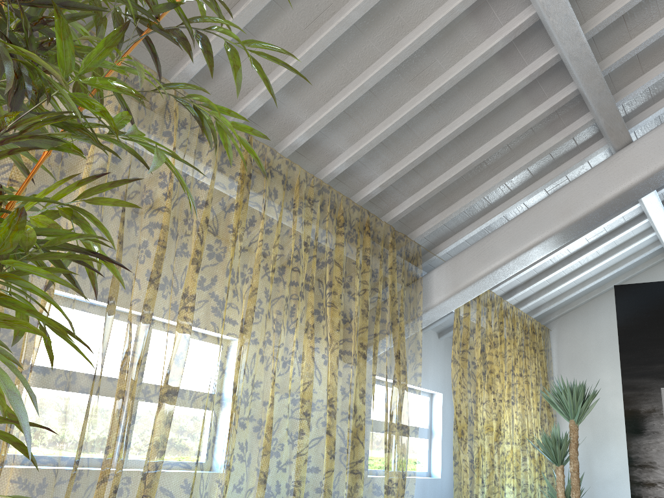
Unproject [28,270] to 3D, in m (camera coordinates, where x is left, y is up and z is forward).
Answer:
(0.41, -0.03, 0.78)

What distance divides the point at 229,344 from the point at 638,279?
208 inches

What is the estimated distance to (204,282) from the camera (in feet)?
27.0

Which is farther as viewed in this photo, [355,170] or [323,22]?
[355,170]

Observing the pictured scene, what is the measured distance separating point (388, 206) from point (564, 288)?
11.2ft

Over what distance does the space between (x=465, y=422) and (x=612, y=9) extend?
12387 millimetres

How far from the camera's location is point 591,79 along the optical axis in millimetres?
3608

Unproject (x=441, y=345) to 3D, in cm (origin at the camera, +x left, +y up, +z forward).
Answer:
(-130, -115, 686)

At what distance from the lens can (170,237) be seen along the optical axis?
7542 mm

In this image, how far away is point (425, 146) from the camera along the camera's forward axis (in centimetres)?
402

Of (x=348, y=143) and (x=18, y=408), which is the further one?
(x=348, y=143)

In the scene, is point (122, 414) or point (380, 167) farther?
point (122, 414)

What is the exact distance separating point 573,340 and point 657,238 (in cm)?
161

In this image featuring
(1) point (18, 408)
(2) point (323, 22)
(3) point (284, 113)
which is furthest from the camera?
(3) point (284, 113)

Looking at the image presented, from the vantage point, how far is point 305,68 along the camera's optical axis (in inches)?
128

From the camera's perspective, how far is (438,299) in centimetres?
484

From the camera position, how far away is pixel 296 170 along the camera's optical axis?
29.2ft

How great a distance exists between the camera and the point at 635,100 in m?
4.34

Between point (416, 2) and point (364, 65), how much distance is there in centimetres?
44

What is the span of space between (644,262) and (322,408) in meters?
4.60

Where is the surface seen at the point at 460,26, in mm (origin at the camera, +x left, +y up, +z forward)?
(-743, 1283, 3321)

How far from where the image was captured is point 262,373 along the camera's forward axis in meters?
7.69

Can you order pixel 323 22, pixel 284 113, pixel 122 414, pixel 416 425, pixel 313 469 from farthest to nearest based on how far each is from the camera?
pixel 416 425 > pixel 313 469 > pixel 122 414 > pixel 284 113 > pixel 323 22
